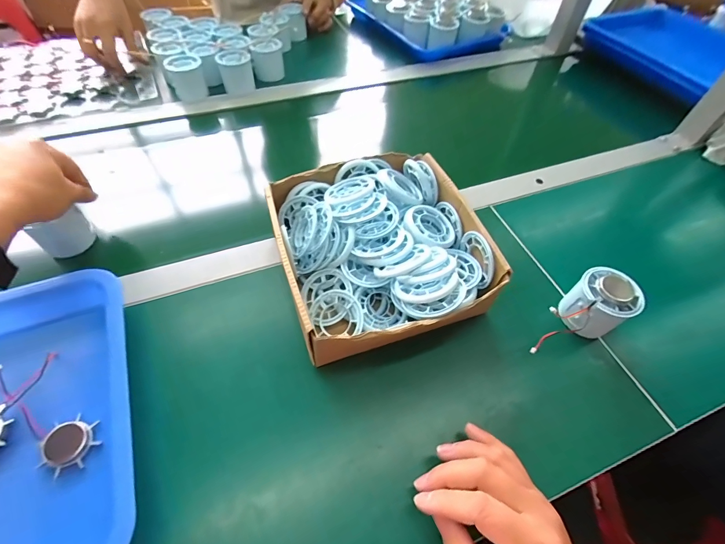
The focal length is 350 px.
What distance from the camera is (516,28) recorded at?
78.2 centimetres

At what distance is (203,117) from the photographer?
0.628 metres

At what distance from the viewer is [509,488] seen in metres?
0.238

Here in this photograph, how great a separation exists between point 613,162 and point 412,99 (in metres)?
0.541

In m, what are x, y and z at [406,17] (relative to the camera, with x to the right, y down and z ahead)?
(0.087, -0.501, 0.692)

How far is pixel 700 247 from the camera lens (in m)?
0.636

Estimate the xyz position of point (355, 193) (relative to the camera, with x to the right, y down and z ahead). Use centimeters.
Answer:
(-0.7, -8.3, 37.4)

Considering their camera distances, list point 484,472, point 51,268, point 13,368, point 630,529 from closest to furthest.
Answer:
point 484,472
point 13,368
point 51,268
point 630,529

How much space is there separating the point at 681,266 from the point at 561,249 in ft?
1.054

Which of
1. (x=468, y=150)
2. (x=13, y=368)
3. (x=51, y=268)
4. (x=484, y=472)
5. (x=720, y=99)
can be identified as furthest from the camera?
(x=468, y=150)

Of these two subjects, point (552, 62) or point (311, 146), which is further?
point (311, 146)

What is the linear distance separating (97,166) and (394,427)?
2.642 feet

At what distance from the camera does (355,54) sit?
104.1 cm

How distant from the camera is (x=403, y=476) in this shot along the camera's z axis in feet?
0.946

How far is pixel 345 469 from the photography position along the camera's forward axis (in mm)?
292

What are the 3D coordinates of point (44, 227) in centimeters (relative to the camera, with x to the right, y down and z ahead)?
(-33.6, -4.7, 37.2)

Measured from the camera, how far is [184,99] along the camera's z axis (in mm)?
588

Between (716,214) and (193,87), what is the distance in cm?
86.9

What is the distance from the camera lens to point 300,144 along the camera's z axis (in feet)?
3.528

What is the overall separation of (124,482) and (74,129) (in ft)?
1.780

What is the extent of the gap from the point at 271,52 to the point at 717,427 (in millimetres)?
983

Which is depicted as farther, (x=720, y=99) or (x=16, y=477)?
(x=720, y=99)

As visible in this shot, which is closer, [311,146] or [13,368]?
[13,368]
